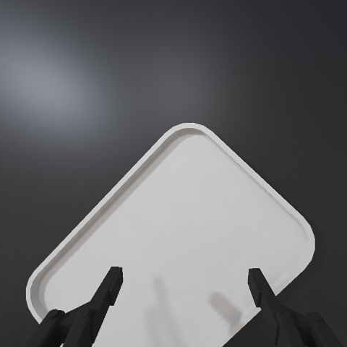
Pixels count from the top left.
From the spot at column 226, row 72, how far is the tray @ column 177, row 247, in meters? 0.168 m
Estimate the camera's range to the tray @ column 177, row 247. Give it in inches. 8.0 in
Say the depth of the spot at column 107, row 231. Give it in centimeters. 21.8 cm
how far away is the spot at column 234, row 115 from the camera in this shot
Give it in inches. 7.9 in
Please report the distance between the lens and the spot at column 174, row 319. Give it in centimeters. 20.1 cm
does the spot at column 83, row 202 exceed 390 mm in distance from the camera No
